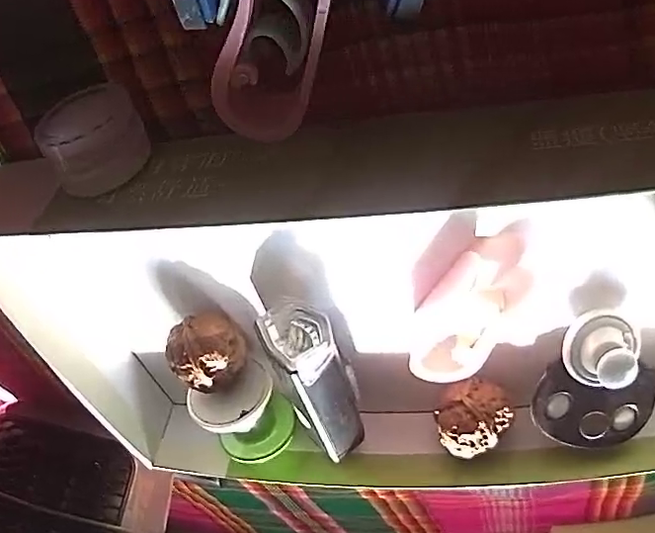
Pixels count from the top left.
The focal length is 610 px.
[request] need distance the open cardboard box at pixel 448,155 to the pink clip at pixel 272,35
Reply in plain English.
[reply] The pink clip at pixel 272,35 lies at a distance from the open cardboard box at pixel 448,155 of about 1.8 in.
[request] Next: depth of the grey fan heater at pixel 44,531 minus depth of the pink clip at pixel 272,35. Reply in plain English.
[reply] The additional distance from the camera to the grey fan heater at pixel 44,531, beyond the pink clip at pixel 272,35, is 5.5 in.
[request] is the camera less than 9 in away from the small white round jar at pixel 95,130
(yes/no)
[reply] Yes
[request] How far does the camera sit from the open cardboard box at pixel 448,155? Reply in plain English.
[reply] In camera coordinates, the open cardboard box at pixel 448,155 has a depth of 5.0 in.
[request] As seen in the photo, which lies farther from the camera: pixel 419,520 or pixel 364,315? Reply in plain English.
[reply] Of pixel 419,520 and pixel 364,315, the one with the larger depth is pixel 419,520.
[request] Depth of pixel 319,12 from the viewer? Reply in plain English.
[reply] Relative to the camera, pixel 319,12 sits at a depth of 4.7 in.
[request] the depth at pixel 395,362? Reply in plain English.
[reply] The photo places pixel 395,362 at a depth of 8.8 in.
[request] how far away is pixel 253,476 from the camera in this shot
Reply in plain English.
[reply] The z-distance from the camera to pixel 253,476 is 9.6 in.
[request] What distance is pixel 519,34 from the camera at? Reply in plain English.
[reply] Pixel 519,34 has a depth from the camera of 4.9 in.
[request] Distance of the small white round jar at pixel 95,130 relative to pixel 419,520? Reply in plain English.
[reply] The real-world distance between pixel 419,520 and the small white round jar at pixel 95,130 is approximately 13.0 in.
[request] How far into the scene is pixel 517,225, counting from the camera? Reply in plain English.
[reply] In this image, the depth of pixel 517,225 is roughly 6.4 in.
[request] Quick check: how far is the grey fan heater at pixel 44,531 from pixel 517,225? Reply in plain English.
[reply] The distance from the grey fan heater at pixel 44,531 to pixel 517,225 is 10.3 in.
